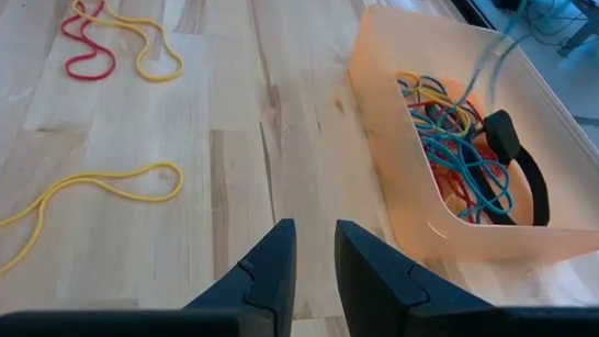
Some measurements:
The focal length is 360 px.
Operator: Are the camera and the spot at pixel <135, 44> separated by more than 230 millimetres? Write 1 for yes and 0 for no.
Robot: 1
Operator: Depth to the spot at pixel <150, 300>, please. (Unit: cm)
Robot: 20.3 centimetres.
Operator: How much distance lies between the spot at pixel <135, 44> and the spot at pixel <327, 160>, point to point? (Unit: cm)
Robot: 20.8 centimetres.
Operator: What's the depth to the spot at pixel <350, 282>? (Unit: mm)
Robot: 90 millimetres.
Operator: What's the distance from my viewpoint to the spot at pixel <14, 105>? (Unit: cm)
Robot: 25.4 centimetres.
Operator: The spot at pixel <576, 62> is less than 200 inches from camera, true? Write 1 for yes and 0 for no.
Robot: 1
